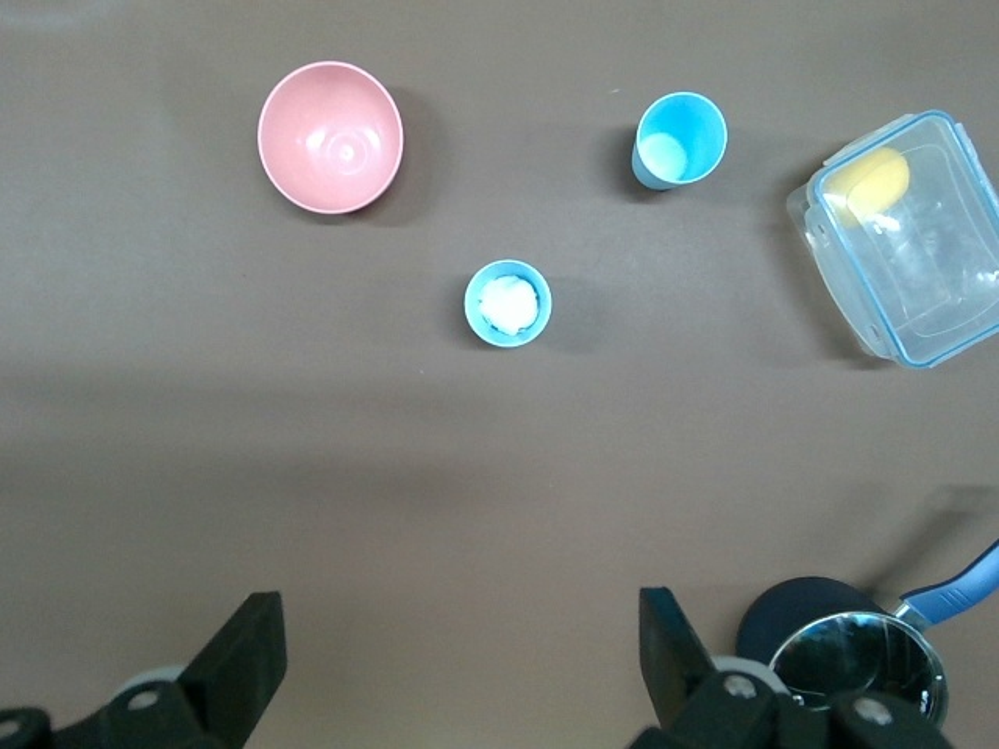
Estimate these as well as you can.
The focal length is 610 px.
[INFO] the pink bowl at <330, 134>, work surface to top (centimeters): 4.7
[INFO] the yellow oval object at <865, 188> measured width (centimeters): 5.2
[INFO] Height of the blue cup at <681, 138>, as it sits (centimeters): 6.5
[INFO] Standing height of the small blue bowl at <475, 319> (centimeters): 5.7
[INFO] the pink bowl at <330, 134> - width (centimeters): 13.1
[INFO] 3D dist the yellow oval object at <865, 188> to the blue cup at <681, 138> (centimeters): 16.8
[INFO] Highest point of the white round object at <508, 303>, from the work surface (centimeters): 2.6
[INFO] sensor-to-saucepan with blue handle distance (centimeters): 58.2
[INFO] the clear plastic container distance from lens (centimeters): 53.4
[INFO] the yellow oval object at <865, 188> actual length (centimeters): 7.4
